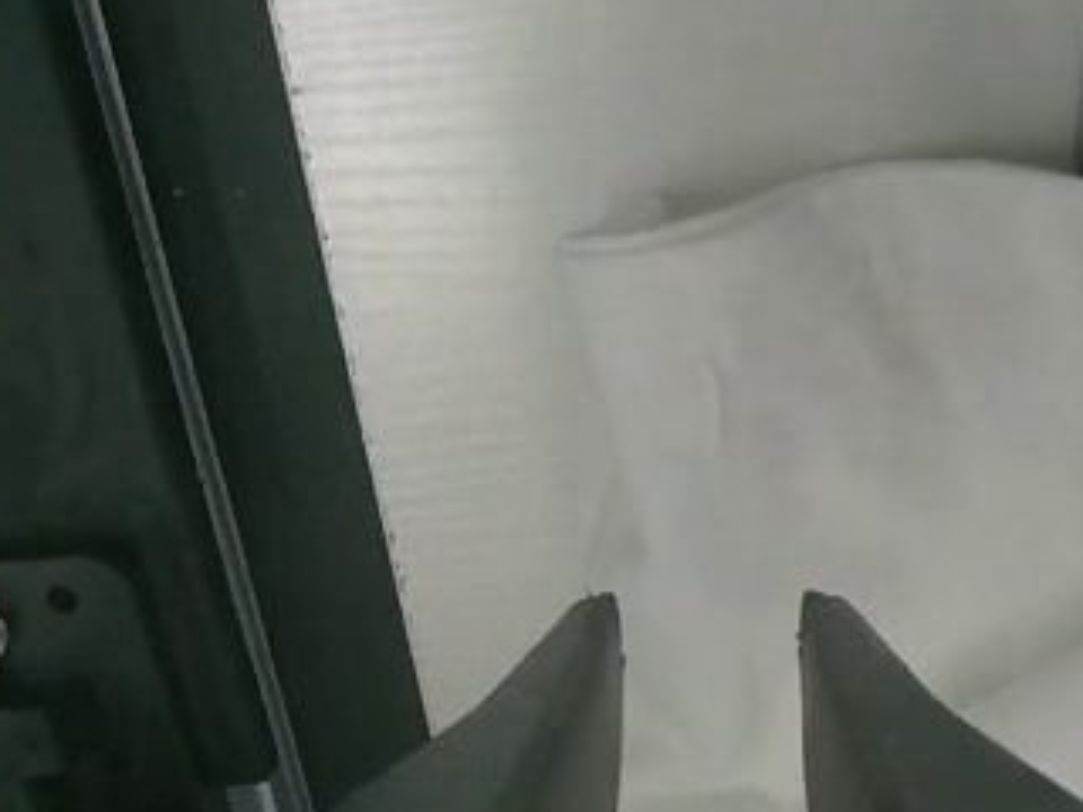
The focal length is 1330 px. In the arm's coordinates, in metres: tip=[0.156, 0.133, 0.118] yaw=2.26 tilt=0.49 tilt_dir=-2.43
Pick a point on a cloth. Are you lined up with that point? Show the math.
Cloth: at (986, 390)
Spot straight below the gripper: (721, 377)
Gap right in the picture ≈ 0.049 m
Gap up in the picture ≈ -0.007 m
Picture right, in the arm's axes = (cos(yaw), sin(yaw)) = (cos(2.26), sin(2.26)) = (-0.636, 0.772)
Picture up, in the arm's axes = (-sin(yaw), cos(yaw)) = (-0.772, -0.636)
Move = gap right × picture right + gap up × picture up = 0.049 × (-0.636, 0.772) + (-0.007) × (-0.772, -0.636) = (-0.026, 0.042) m
Goal = tip + move = (0.156, 0.133) + (-0.026, 0.042) = (0.130, 0.175) m
Length of the move = √((-0.026)² + 0.042²) = 0.049 m
Lined up (within 0.02 m)? 0.049 ≥ 0.02, so no
